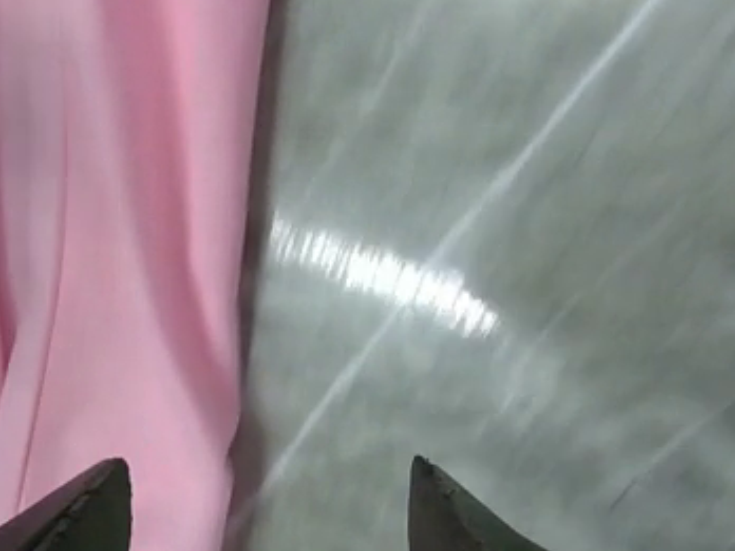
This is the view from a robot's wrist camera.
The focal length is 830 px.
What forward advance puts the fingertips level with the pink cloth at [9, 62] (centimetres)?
17.0 cm
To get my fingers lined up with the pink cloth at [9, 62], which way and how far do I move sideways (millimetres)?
left by 90 mm
